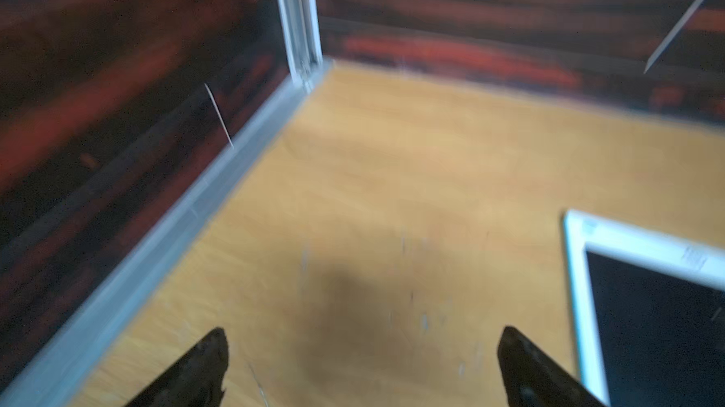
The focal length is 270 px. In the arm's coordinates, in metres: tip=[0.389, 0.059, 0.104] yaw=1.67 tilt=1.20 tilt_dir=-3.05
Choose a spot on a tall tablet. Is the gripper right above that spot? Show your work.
Tall tablet: pixel (655, 319)
Spot straight below the gripper: (353, 385)
Gap right in the image ≈ 0.207 m
Gap up in the image ≈ 0.034 m
Image right, in the arm's axes = (cos(yaw), sin(yaw)) = (cos(1.67), sin(1.67)) = (-0.099, 0.995)
Image up, in the arm's axes = (-sin(yaw), cos(yaw)) = (-0.995, -0.099)
Move = gap right · image right + gap up · image up = 0.207 · (-0.099, 0.995) + 0.034 · (-0.995, -0.099) = (-0.054, 0.203) m
New position = tip + move = (0.389, 0.059) + (-0.054, 0.203) = (0.335, 0.262) m
Length of the move = √((-0.054)² + 0.203²) = 0.210 m
Lined up (within 0.02 m)? 0.210 ≥ 0.02, so no
